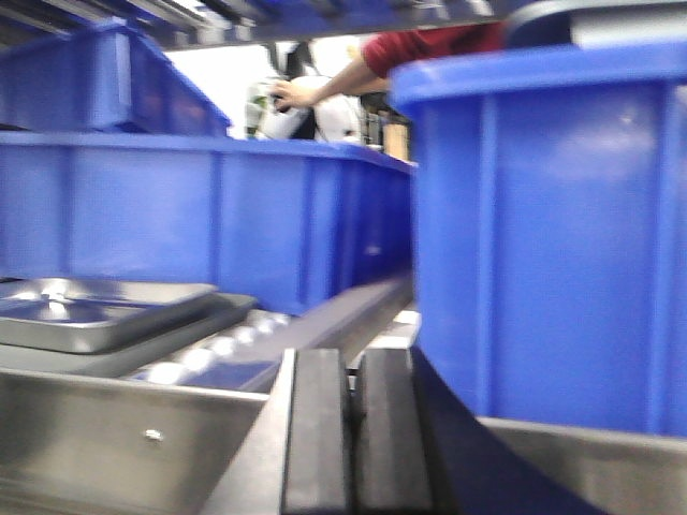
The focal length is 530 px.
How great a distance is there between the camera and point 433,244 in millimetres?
251

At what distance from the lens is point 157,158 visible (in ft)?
1.818

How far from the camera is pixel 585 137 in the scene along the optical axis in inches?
8.60

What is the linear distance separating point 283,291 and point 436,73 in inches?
13.39

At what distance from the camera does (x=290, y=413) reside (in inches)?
3.58

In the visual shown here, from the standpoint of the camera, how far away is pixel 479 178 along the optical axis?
235 mm

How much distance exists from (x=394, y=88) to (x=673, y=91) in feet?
0.360

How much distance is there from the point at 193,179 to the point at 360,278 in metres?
0.206

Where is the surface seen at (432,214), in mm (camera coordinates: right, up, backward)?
(42, 12, -251)

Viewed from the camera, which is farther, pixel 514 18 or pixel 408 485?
pixel 514 18

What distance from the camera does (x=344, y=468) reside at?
0.077m

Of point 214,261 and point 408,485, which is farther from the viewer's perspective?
point 214,261

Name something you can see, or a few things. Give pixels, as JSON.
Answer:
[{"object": "roller track", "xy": [231, 344]}]

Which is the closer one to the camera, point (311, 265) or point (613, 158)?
point (613, 158)

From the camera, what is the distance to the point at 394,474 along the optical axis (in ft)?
0.254

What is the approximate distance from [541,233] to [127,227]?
1.499ft

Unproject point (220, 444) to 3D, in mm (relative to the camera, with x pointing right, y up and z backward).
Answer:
(-55, -93, -243)

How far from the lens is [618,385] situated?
0.228m
